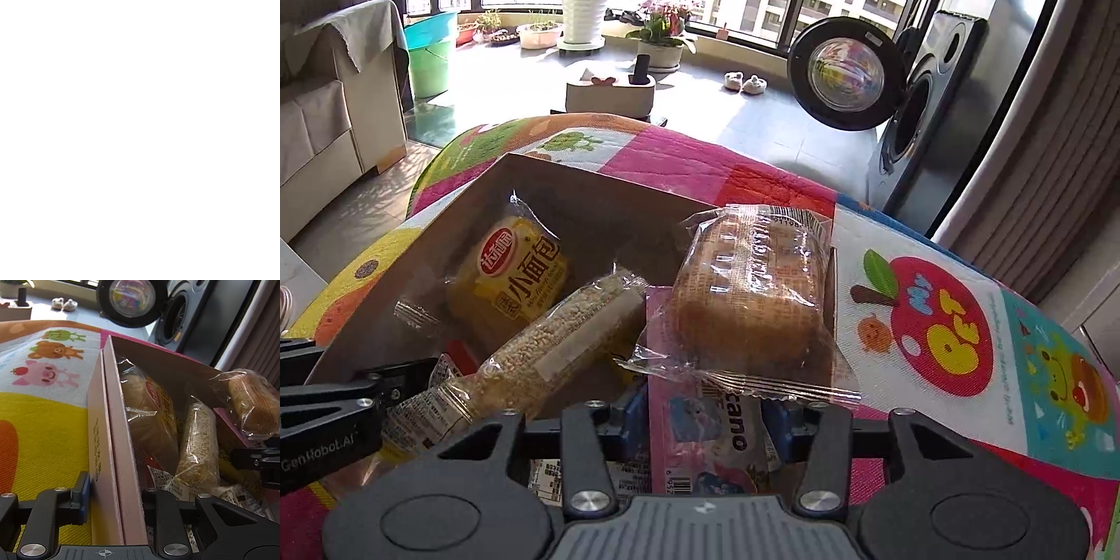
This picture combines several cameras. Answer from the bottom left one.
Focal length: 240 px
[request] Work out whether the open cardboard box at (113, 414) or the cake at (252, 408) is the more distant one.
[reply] cake
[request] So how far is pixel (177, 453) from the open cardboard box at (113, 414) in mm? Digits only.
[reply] 66
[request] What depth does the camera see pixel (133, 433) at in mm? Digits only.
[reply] 164
